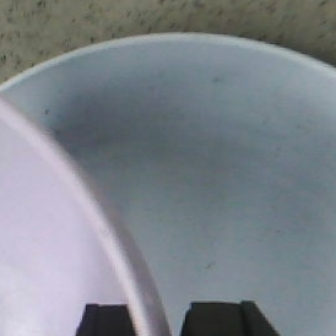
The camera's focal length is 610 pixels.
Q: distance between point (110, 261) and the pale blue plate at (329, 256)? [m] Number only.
0.100
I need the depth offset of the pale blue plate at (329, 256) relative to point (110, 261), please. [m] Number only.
0.081
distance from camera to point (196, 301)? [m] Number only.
0.187
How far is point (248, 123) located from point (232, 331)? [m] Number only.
0.095
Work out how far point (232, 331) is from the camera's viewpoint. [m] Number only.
0.100
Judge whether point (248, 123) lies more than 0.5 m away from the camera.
No
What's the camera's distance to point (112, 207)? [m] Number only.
0.104
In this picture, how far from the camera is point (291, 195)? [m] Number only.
0.186
